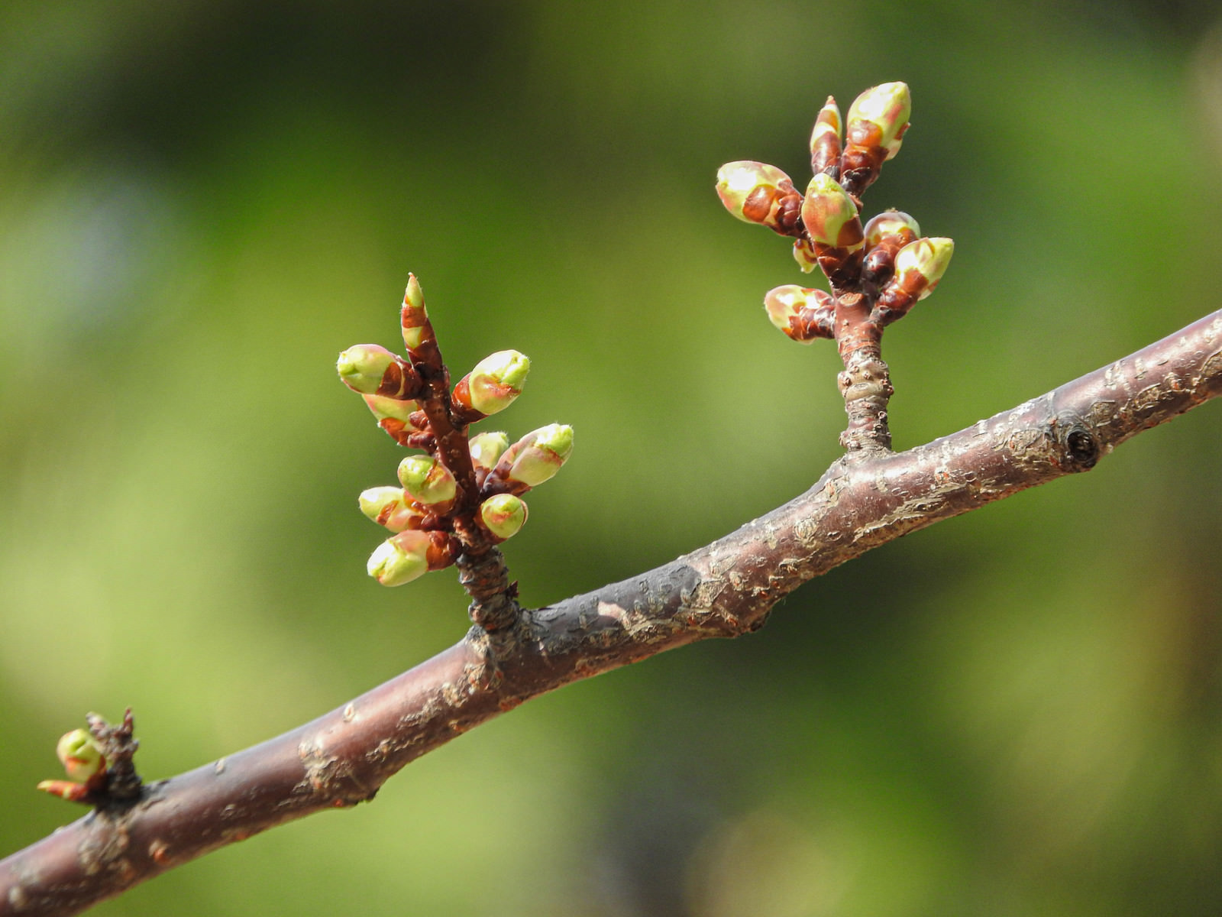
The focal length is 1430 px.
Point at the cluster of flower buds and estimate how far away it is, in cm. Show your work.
Location: (451, 460)
Endpoints: (415, 277), (458, 555)
Size in the image = √((458 - 415)² + (555 - 277)²) = 281 px
Actual size ≈ 1.9 cm
Distance = focal length · actual size / size in the image = 1430 · 1.9 / 281 = 9.7 cm
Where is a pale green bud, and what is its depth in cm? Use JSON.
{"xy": [759, 195], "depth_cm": 10.6}
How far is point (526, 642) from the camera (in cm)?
10.1
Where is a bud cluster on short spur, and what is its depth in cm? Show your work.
Location: (846, 248)
Endpoints: (828, 98), (868, 446)
Size in the image = √((868 - 828)² + (446 - 98)²) = 350 px
Actual size ≈ 2.6 cm
Distance = focal length · actual size / size in the image = 1430 · 2.6 / 350 = 10.6 cm
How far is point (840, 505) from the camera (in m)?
0.095
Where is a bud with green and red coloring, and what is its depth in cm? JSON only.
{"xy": [874, 132], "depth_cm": 10.6}
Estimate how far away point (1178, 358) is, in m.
0.085
